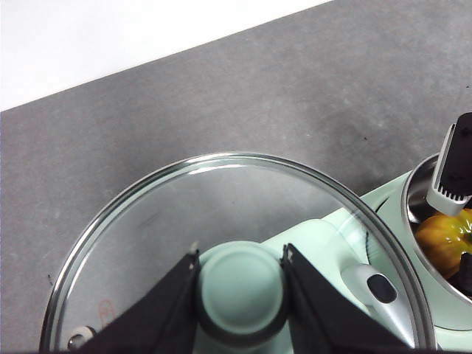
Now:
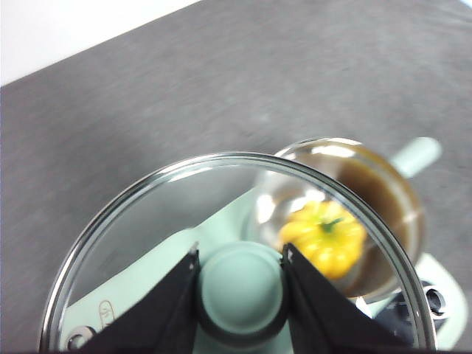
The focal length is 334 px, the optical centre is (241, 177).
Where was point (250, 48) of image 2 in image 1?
[369, 54]
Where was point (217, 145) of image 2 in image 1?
[333, 145]
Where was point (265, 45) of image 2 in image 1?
[384, 53]
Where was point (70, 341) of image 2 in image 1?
moved
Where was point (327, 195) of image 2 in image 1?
moved
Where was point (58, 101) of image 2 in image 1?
[188, 85]
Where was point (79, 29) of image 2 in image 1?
[214, 20]
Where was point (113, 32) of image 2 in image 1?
[240, 27]
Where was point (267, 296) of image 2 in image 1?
moved
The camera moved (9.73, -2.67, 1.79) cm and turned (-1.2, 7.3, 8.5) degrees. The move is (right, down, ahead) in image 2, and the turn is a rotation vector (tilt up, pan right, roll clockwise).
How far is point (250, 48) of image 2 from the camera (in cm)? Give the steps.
Same point in image 1: (369, 54)
Lens distortion: small
Without the rotation = (369, 54) rotated by (1.2, -7.3, -8.5) degrees = (304, 37)
Shift in x = 304 - 250 = 54 px
Pixels from centre = 304 - 241 = 63 px
Depth = (focal length * move right - pixels from centre * move ahead) / shift = (334 * 9.73 - 63 * 1.79) / 54 = (3249.82 - 112.77) / 54 = 3137.05 / 54 = 58.1 cm
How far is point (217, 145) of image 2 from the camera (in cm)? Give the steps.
Same point in image 1: (333, 145)
Lens distortion: small
Without the rotation = (333, 145) rotated by (1.2, -7.3, -8.5) degrees = (283, 129)
Shift in x = 283 - 217 = 66 px
Pixels from centre = 283 - 241 = 42 px
Depth = (focal length * move right - pixels from centre * move ahead) / shift = (334 * 9.73 - 42 * 1.79) / 66 = (3249.82 - 75.18) / 66 = 3174.64 / 66 = 48.1 cm
